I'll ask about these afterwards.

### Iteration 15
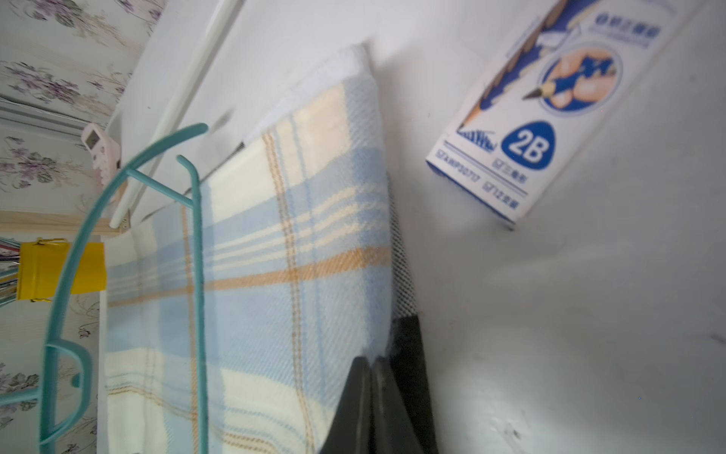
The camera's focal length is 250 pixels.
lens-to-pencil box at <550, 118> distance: 9.4 centimetres
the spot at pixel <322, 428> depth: 12.2 centimetres

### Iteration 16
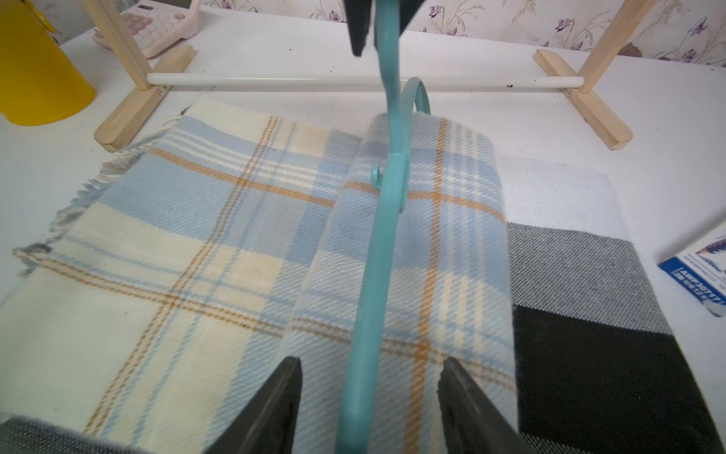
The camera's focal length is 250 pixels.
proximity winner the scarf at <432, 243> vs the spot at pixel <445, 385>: The spot at pixel <445, 385>
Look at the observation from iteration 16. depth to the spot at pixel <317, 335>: 13.9 centimetres
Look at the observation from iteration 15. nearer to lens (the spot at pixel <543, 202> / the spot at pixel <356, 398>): The spot at pixel <356, 398>

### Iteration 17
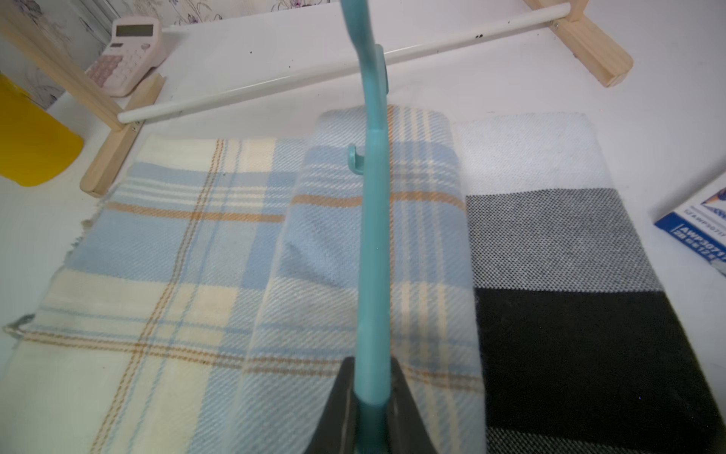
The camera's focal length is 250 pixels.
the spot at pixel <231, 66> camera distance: 40.0 centimetres

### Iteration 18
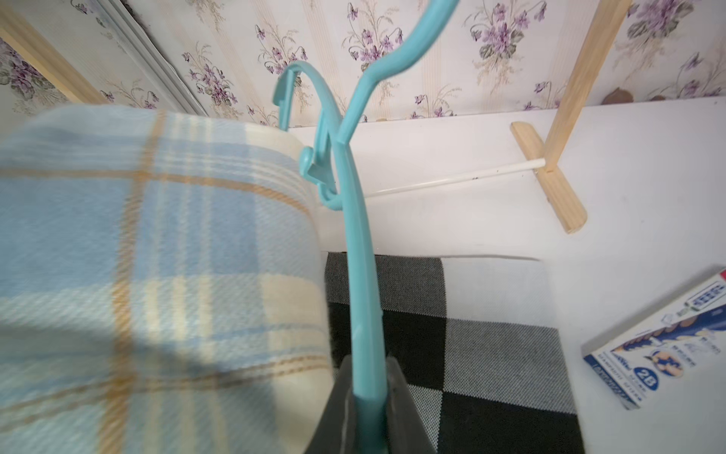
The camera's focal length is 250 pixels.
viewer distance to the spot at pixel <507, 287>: 30.9 centimetres

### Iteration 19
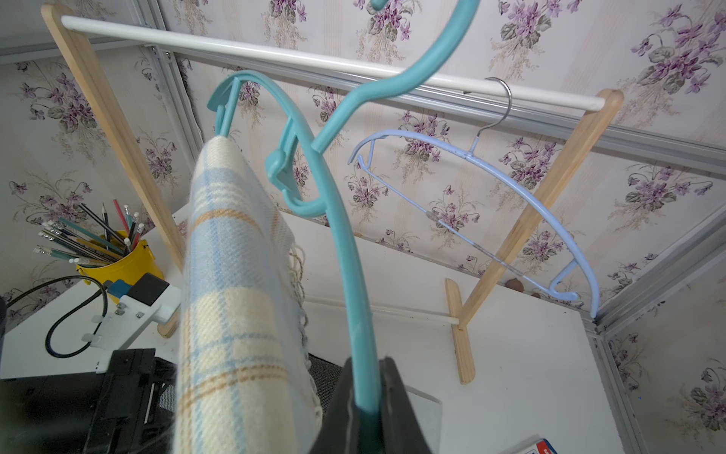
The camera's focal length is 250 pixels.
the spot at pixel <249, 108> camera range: 66.5 centimetres
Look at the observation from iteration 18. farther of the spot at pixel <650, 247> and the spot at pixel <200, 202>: The spot at pixel <650, 247>
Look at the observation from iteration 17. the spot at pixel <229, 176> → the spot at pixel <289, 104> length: 14.1 centimetres
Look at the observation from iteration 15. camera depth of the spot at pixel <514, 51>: 10.3 centimetres
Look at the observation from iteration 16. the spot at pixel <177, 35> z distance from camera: 40.9 centimetres
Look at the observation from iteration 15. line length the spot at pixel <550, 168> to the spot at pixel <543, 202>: 1.6 centimetres
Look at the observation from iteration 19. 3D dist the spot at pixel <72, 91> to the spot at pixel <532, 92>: 80.4 centimetres
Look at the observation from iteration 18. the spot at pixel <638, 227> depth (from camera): 32.9 centimetres
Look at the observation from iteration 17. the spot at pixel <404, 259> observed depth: 16.1 centimetres
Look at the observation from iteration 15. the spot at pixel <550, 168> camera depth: 9.5 centimetres
